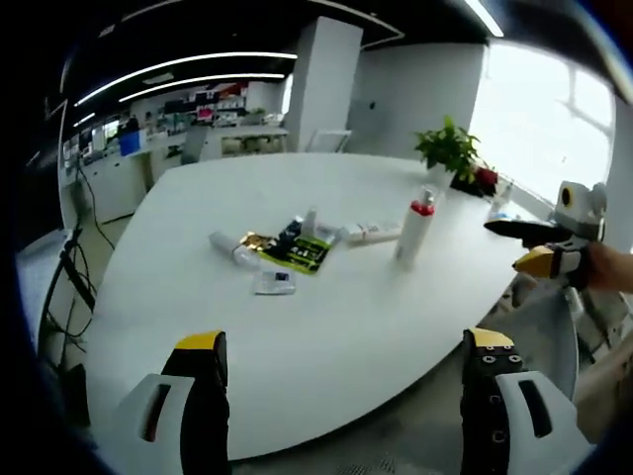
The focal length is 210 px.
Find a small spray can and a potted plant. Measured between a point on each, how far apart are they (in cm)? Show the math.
Small spray can: pixel (420, 212), depth ~ 33.1 cm
Potted plant: pixel (449, 152), depth ~ 84.6 cm
Difference across the image ~ 56.3 cm
Depth difference = 84.6 - 33.1 = 51.5 cm
Distance = sqrt(difference across the image**2 + depth difference**2) = sqrt(56.3**2 + 51.5**2) = 76.3 cm
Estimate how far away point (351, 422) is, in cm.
16.7
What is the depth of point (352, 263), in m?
0.39
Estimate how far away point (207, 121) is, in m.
3.41
